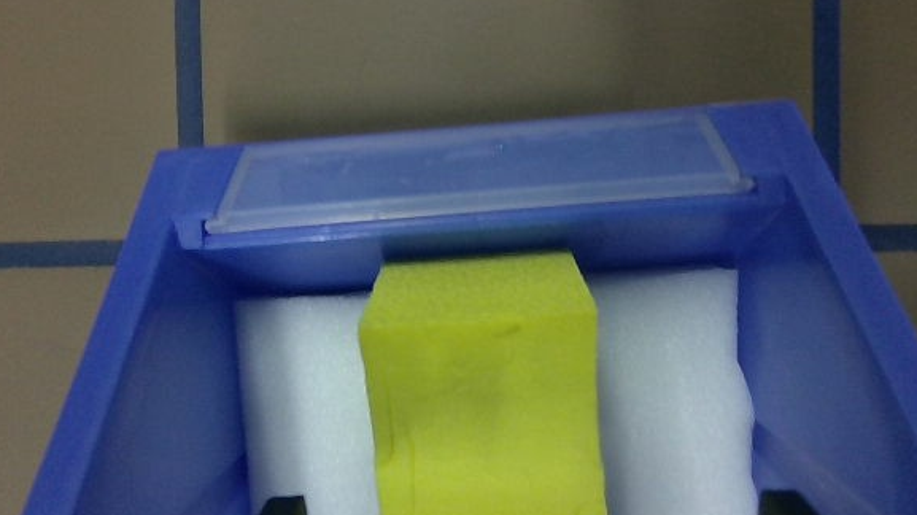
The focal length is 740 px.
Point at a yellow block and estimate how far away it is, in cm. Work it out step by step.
Pixel: (477, 345)
Edge pixels: (370, 409), (597, 396)
Span in the image = √((597 - 370)² + (409 - 396)²) = 227 px
Actual span ≈ 5.9 cm
Depth = focal length · actual span / span in the image = 740 · 5.9 / 227 = 19.2 cm
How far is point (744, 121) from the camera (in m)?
0.220
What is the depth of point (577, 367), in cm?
18.7
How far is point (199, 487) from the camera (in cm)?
21.5
